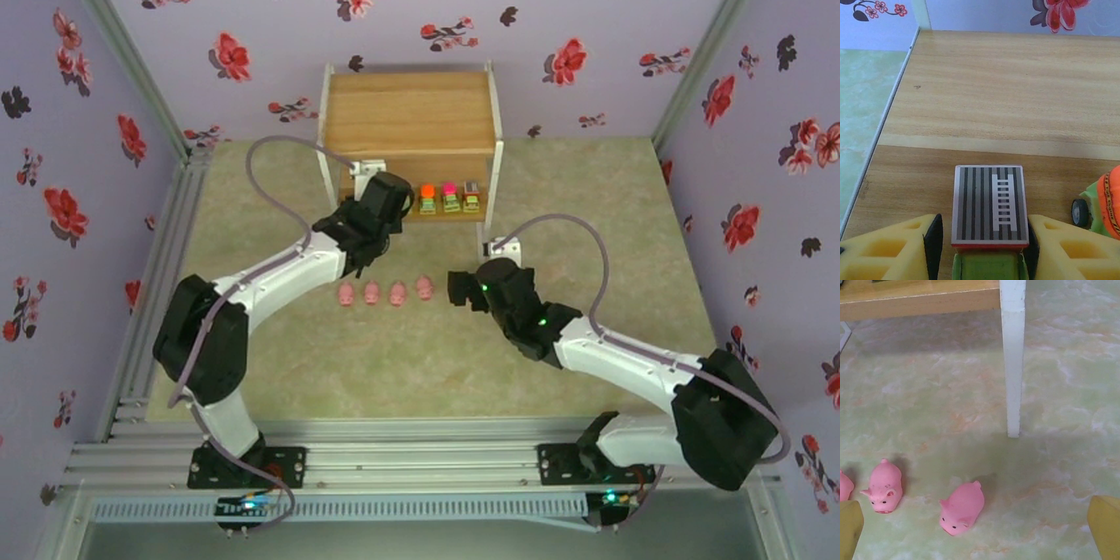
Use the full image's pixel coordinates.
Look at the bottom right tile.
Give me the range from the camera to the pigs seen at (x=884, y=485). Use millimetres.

209 mm

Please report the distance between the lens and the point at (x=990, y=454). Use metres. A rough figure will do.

0.24 m

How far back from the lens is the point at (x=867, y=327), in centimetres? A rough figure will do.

38 cm

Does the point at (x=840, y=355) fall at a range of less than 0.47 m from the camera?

Yes

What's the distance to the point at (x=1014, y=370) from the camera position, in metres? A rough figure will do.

0.15 m

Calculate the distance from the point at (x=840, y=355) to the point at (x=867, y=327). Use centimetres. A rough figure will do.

7 cm

